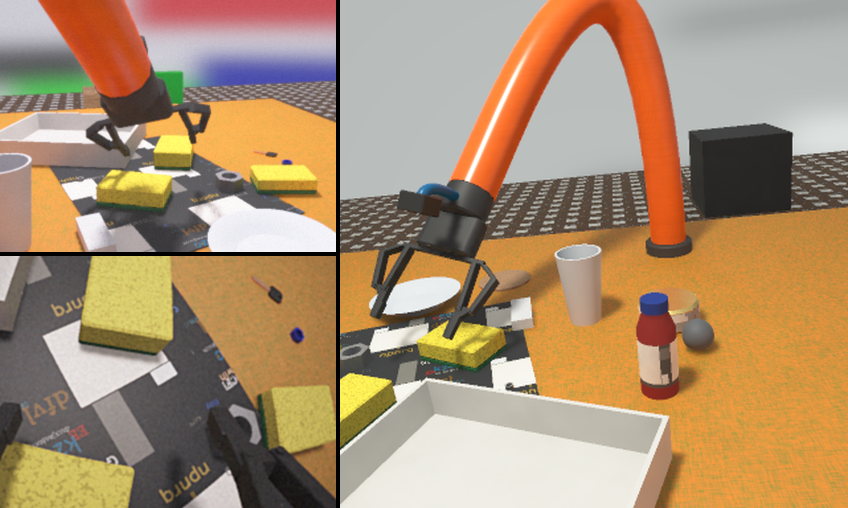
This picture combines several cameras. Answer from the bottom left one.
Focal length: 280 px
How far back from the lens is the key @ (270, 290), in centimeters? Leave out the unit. 31.5
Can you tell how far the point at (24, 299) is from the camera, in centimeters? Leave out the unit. 20.0
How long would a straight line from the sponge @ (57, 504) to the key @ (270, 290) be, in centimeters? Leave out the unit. 31.1
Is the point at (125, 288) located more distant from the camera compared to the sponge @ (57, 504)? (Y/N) Y
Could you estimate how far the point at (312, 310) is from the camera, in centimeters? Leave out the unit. 34.6
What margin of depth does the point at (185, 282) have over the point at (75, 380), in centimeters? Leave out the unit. 7.1
